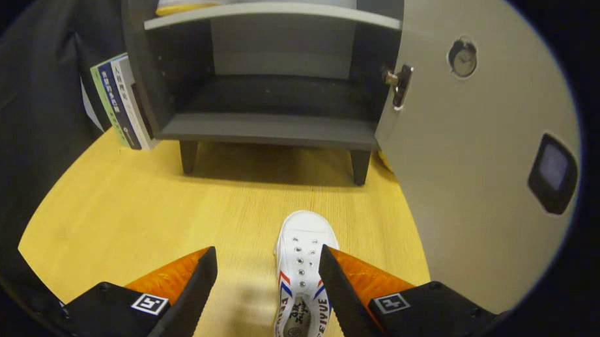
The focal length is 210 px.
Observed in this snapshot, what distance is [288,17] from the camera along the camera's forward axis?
37.1 centimetres

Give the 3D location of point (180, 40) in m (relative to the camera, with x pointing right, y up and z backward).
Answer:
(-0.195, 0.257, -0.258)

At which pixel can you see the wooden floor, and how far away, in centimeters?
(131, 213), 27.6 centimeters

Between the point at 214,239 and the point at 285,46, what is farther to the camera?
the point at 285,46

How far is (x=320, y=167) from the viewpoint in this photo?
40.4 cm

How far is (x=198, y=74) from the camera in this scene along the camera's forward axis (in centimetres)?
36.2

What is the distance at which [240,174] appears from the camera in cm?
37.6

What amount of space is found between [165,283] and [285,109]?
0.314 metres

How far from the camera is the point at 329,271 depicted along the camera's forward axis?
0.122 metres

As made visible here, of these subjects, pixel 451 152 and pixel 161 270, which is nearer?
pixel 161 270

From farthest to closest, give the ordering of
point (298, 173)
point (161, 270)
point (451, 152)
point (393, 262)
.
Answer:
point (298, 173) > point (393, 262) > point (451, 152) > point (161, 270)

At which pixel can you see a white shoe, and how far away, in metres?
[303, 281], 0.198 metres

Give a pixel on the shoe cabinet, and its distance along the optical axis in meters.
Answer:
(268, 88), 0.399 meters

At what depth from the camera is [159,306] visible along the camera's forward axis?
0.055 metres

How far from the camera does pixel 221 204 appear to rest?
0.317 meters

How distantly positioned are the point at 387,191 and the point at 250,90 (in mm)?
342

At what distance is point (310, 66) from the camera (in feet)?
1.520

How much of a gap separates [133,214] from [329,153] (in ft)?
1.312

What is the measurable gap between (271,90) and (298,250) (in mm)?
330

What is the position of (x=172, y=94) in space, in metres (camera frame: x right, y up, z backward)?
(-0.204, 0.143, -0.286)
